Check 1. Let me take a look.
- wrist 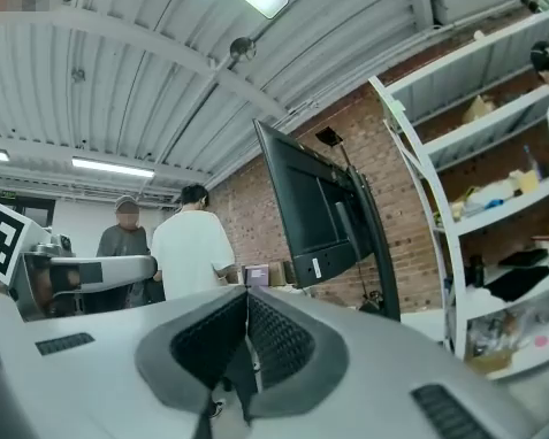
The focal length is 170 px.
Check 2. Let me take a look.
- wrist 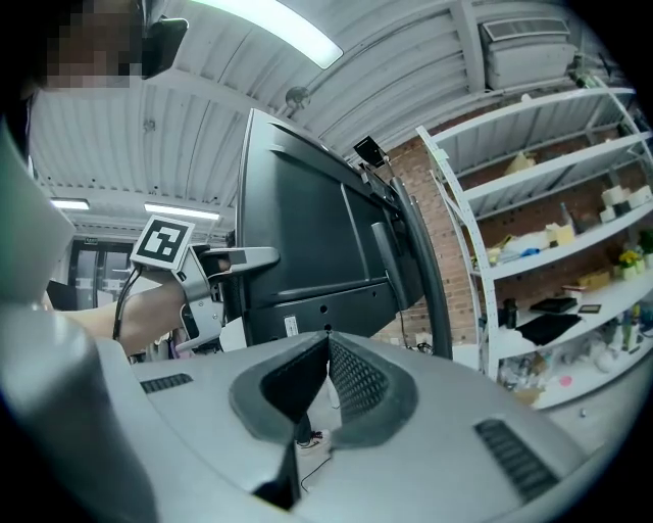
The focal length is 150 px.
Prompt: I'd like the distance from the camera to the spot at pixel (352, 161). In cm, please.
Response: 172.6 cm

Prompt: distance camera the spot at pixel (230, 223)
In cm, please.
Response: 315.4 cm

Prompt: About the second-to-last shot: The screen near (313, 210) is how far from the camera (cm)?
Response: 69.1 cm

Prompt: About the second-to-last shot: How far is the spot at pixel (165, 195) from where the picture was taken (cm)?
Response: 369.8 cm

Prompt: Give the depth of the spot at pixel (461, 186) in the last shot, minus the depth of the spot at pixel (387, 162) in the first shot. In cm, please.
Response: -32.7 cm

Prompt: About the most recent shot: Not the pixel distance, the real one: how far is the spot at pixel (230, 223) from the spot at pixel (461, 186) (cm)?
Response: 405.3 cm

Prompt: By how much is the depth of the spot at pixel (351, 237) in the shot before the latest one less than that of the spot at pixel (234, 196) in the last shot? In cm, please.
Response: 154.2 cm

